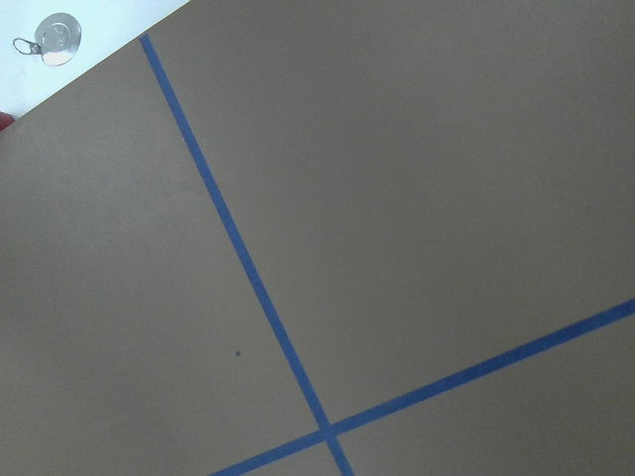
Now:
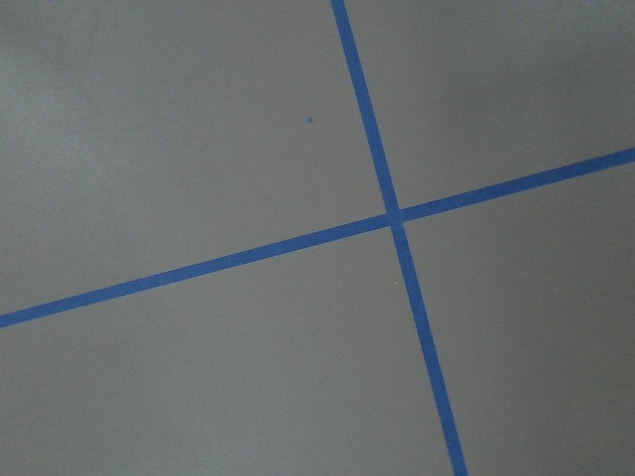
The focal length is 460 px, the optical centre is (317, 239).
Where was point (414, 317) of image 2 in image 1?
out of view
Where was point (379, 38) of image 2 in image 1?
[281, 268]
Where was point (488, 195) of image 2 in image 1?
[407, 401]
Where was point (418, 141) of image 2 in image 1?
[334, 358]
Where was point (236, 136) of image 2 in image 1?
[179, 376]
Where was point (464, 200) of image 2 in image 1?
[387, 409]
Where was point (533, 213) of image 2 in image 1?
[453, 412]
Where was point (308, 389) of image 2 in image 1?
out of view
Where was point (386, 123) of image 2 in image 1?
[303, 346]
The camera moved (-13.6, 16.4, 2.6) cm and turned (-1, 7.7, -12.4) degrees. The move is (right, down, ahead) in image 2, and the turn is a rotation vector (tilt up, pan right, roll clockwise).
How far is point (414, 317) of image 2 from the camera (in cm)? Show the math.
Match in image 1: out of view, so can't triangulate
Depth by eye: about 35.3 cm
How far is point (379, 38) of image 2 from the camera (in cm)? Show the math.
Match in image 1: (281, 268)
Lens distortion: small
Without the rotation = (281, 268) rotated by (1, -7.7, 12.4) degrees = (214, 245)
Parallax in y = 245 - 38 = 207 px
Pixels from centre = 245 - 239 = 6 px
Depth = (focal length * move down - pixels from centre * move ahead) / parallax = (460 * 16.4 - 6 * 2.6) / 207 = (7544 - 15.6) / 207 = 7528.4 / 207 = 36.4 cm
